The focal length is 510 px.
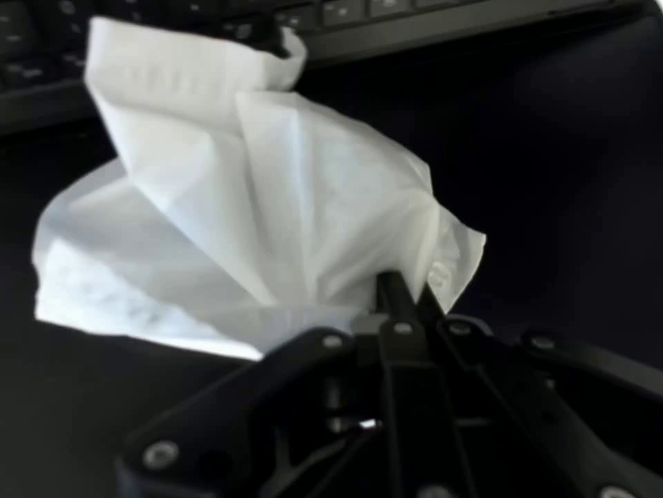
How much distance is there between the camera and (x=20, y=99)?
178 millimetres

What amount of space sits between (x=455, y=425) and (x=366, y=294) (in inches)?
3.27

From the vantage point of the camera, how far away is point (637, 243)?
25.6cm

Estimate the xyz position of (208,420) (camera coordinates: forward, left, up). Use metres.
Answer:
(0.093, 0.023, -0.032)

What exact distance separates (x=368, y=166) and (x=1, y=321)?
0.159 metres

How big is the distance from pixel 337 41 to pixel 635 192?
167mm

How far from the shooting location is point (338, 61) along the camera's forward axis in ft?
0.666

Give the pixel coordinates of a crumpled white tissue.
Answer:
[248, 186]

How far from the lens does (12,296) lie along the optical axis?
200 millimetres

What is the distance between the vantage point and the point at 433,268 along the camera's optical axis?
16.9cm

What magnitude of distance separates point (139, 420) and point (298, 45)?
16.2 centimetres

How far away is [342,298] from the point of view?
17.2 centimetres

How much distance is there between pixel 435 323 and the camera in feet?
0.441

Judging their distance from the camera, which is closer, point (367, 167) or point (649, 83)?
point (367, 167)

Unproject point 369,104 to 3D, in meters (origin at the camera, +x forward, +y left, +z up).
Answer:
(0.221, -0.016, 0.063)

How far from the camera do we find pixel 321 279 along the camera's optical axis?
0.561 ft

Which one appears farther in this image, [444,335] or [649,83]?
[649,83]

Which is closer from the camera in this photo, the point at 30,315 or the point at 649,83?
the point at 30,315
